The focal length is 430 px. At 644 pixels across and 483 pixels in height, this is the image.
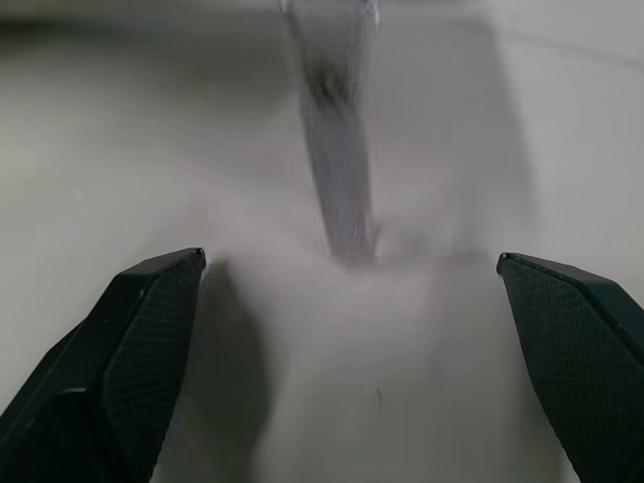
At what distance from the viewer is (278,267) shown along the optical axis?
106 millimetres

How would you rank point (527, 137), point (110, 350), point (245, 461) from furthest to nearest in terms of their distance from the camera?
point (527, 137) > point (245, 461) > point (110, 350)

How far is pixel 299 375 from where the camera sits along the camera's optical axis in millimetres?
92

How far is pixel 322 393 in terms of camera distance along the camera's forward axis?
91mm

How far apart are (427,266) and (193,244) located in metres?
0.060

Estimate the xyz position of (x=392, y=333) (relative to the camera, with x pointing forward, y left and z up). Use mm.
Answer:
(98, -16, -21)

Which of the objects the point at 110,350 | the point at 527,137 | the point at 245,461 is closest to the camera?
the point at 110,350

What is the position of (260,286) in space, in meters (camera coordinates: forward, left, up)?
(0.104, 0.015, -0.011)

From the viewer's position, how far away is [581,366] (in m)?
0.071

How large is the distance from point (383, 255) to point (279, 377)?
39 mm

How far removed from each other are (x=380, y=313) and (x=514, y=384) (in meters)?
0.032

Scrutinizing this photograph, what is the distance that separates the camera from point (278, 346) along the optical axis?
96mm

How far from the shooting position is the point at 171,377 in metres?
0.076

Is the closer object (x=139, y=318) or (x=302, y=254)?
(x=139, y=318)

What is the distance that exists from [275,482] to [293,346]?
0.089 ft

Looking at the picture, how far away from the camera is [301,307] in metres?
0.101

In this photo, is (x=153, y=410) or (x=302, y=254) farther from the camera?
(x=302, y=254)

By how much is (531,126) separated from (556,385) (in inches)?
3.71

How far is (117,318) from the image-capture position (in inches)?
2.51

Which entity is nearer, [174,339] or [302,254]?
[174,339]

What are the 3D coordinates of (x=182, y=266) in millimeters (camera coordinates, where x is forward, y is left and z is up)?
(85, 28, -5)

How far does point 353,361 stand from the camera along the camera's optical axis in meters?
0.094
